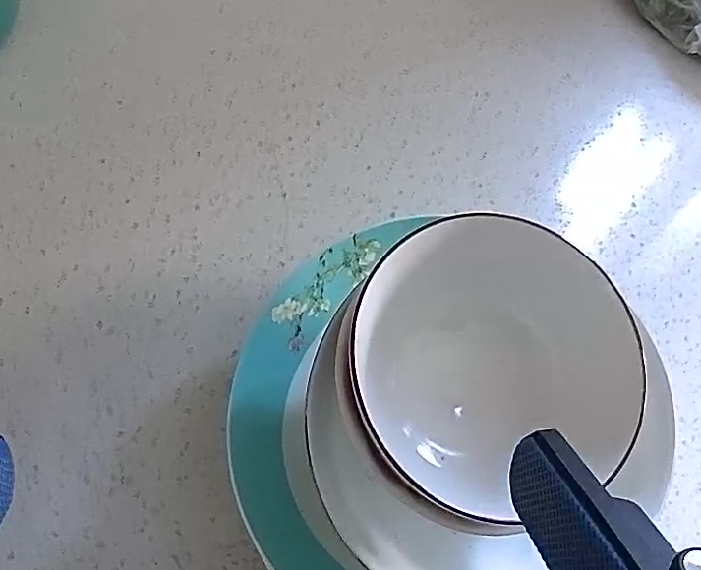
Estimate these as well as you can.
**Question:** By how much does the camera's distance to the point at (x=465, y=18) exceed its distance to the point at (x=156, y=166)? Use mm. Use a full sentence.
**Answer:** Relative to the point at (x=156, y=166), the point at (x=465, y=18) is further back by 136 mm.

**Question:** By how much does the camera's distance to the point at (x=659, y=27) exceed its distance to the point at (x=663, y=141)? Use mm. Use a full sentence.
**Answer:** Relative to the point at (x=663, y=141), the point at (x=659, y=27) is further back by 86 mm.

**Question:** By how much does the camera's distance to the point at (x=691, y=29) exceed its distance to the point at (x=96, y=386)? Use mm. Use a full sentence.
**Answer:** Relative to the point at (x=96, y=386), the point at (x=691, y=29) is further back by 227 mm.

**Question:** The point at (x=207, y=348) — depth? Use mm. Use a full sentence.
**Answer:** The point at (x=207, y=348) lies at roughly 341 mm from the camera.

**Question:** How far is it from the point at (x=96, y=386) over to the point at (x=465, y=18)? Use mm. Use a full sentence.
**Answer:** A string stretched from the point at (x=96, y=386) to the point at (x=465, y=18) would measure 454 mm.

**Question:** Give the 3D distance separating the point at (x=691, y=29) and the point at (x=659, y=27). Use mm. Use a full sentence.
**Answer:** The distance separating the point at (x=691, y=29) and the point at (x=659, y=27) is roughly 43 mm.

